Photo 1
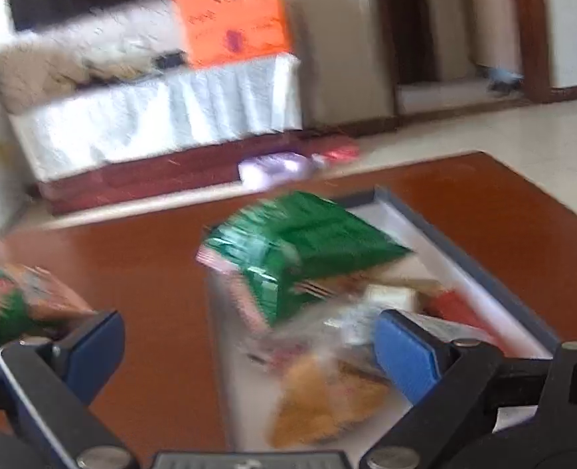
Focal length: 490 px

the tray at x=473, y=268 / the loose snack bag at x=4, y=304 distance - 346 mm
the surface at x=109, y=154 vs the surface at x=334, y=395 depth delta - 1738 mm
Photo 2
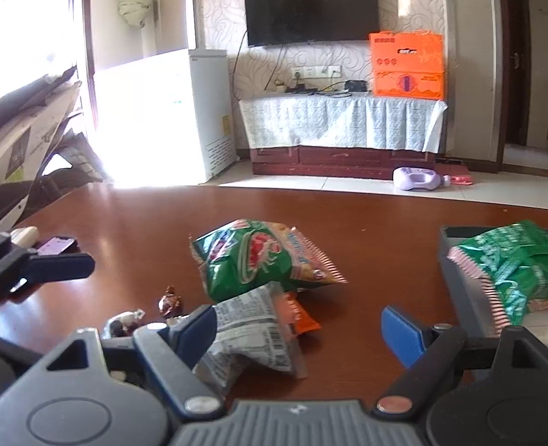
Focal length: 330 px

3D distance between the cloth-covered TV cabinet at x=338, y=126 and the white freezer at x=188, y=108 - 896 mm
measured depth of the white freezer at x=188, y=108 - 1853 mm
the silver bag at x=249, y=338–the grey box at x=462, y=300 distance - 176 mm
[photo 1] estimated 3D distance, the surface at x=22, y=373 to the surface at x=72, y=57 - 2490 mm
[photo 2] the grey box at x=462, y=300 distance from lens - 239 mm
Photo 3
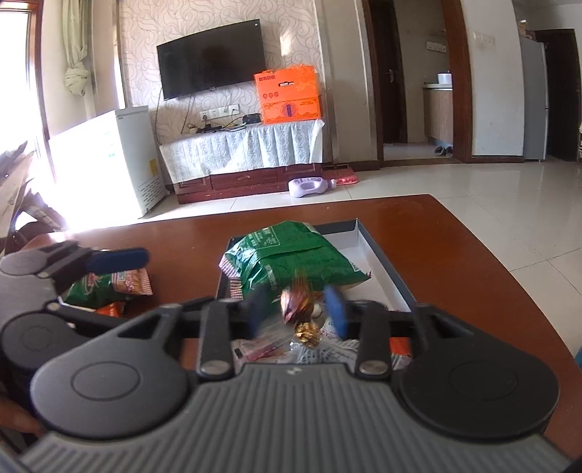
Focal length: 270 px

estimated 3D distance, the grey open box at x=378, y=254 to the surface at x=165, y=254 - 332 mm
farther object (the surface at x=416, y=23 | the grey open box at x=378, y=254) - the surface at x=416, y=23
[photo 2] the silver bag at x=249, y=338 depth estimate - 214 mm
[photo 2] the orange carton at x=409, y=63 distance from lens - 1523 mm
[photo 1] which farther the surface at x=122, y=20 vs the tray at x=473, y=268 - the surface at x=122, y=20
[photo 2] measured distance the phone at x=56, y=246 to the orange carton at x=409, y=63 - 1763 mm
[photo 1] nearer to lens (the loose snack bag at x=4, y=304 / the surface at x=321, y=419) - the surface at x=321, y=419
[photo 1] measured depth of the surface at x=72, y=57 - 2162 mm
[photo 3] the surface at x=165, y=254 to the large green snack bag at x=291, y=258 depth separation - 169 mm
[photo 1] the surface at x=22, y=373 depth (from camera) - 71 mm
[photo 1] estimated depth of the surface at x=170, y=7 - 2124 mm
